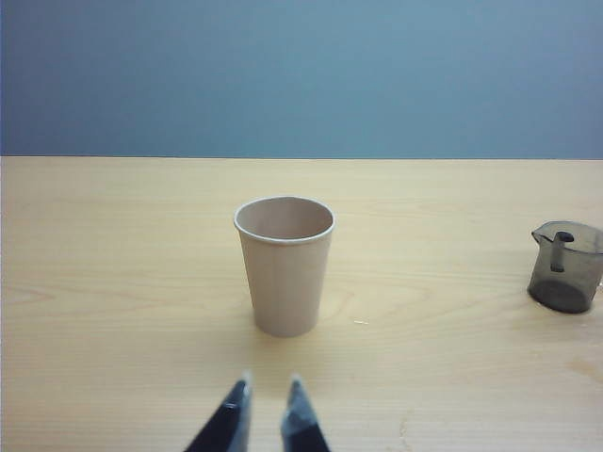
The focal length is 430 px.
Judging by the image, how wide do you think the paper cup is? Measure in mm. Roughly is fine. Format: JSON -> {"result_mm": 60}
The paper cup — real length? Measure in mm. Roughly is fine. Format: JSON -> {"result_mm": 109}
